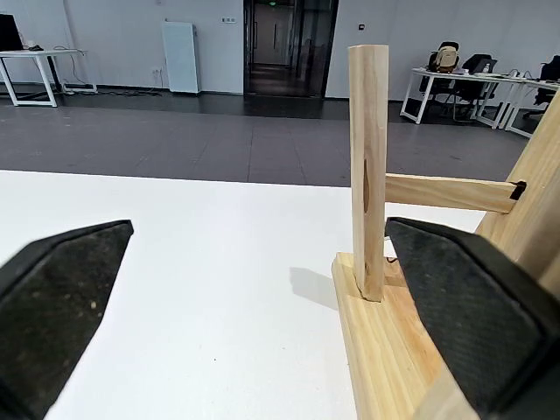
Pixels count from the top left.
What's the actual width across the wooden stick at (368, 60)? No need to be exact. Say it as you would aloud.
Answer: Three centimetres
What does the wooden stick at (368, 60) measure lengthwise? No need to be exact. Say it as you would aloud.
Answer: Twenty-two centimetres
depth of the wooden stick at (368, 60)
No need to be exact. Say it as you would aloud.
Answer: Twenty centimetres
